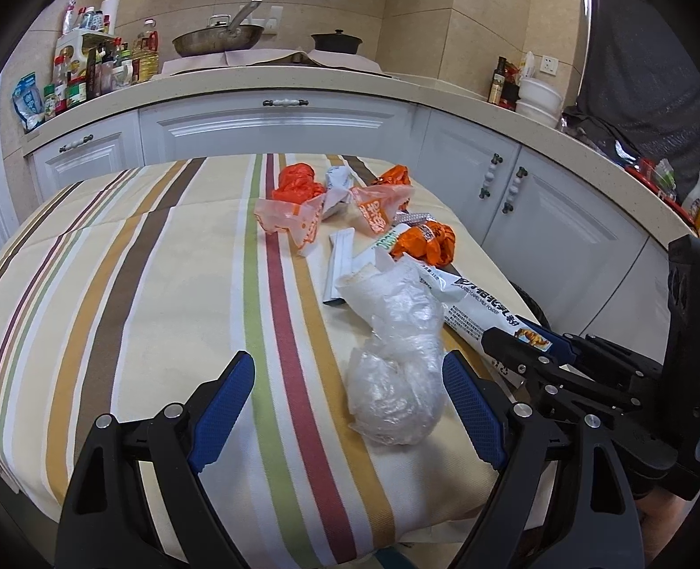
The point at (456, 454) lies at roughly 12.2 centimetres from the camera.
Along the camera's viewing axis, the point at (285, 178) is 26.4 centimetres out.
The distance from the camera to the point at (572, 218) is 39.8 centimetres.
In camera coordinates, the point at (161, 245) has a depth of 21.9 centimetres.
The point at (281, 460) has a depth from the camera of 11.2 centimetres.
